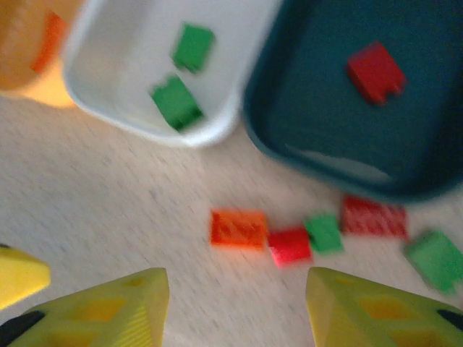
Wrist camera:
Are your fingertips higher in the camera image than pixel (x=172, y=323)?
Yes.

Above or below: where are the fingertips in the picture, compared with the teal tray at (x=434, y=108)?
Below.

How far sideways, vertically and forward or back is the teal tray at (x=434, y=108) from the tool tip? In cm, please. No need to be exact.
Right by 17 centimeters, then up by 2 centimeters, then forward by 17 centimeters.

